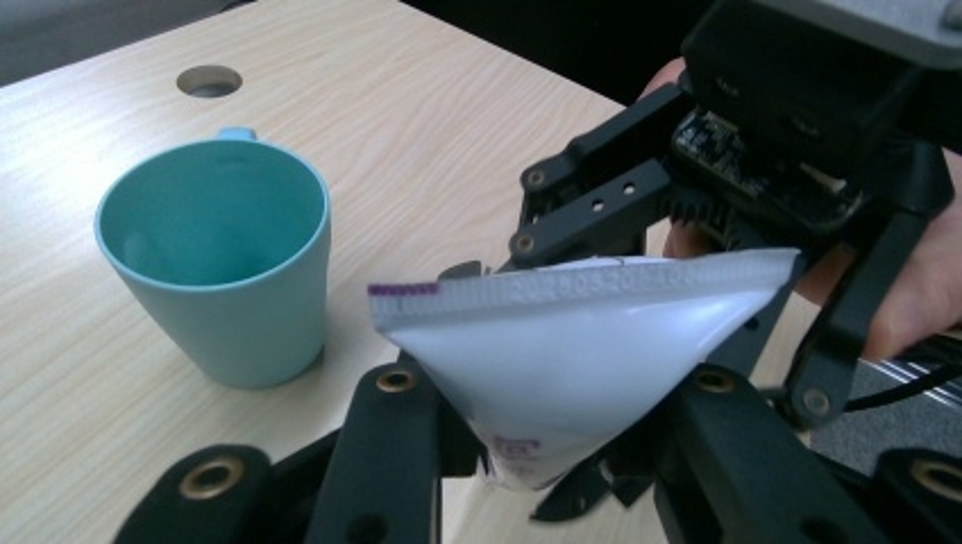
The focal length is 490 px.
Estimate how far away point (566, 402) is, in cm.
6.8
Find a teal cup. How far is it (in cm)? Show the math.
Pixel: (212, 223)
Edge pixels: (165, 152), (319, 357)
Size in the image = sqrt((319 - 165)^2 + (357 - 152)^2) = 256 px
Real size ≈ 12.4 cm
Distance from the camera = focal length * real size / size in the image = 490 * 12.4 / 256 = 23.7 cm
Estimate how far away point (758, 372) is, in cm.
32.4
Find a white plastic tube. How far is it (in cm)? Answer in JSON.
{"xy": [557, 347], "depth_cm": 6.7}
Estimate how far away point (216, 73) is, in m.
0.423
